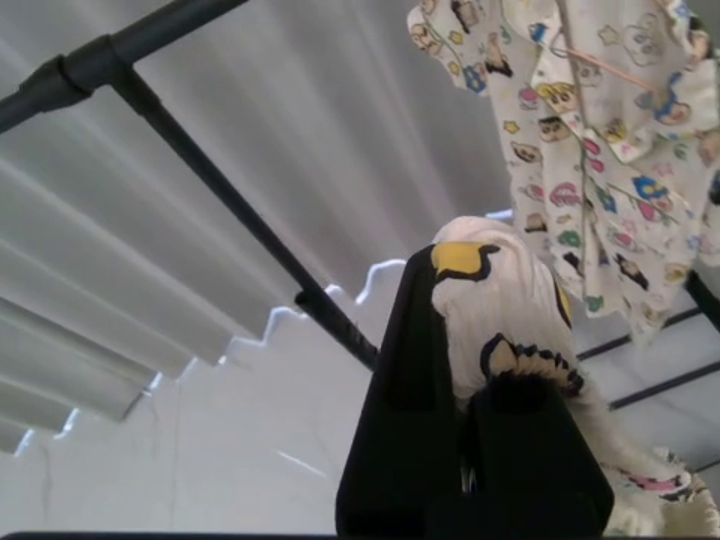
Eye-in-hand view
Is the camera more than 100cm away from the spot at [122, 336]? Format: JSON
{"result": true}

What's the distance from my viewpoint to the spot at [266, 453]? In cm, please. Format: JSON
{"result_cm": 146.6}

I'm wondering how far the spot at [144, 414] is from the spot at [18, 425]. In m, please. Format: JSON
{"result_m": 0.471}

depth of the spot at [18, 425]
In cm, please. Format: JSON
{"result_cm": 181.2}

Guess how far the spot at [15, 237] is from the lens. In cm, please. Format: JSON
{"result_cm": 120.1}

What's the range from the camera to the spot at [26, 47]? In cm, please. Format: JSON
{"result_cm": 93.5}

